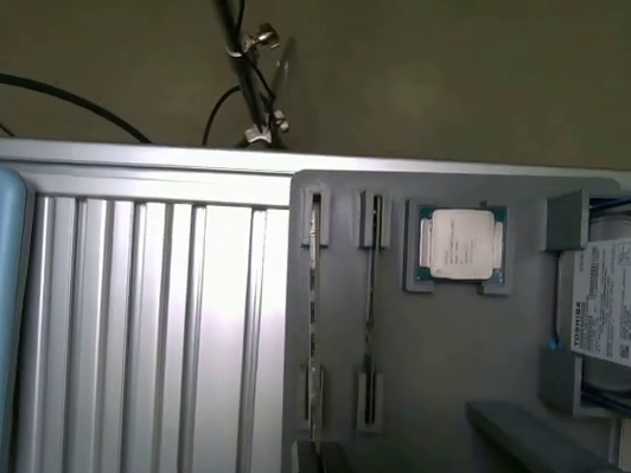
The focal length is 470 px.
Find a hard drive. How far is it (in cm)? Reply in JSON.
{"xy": [619, 312], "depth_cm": 22.8}
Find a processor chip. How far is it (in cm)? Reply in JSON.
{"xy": [461, 242], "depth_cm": 28.1}
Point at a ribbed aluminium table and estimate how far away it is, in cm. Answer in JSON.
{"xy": [163, 347], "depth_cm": 30.9}
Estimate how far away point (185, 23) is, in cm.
117.3
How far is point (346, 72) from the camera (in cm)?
114.9
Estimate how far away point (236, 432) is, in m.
0.307
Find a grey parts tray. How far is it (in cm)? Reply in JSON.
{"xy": [435, 370], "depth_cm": 29.6}
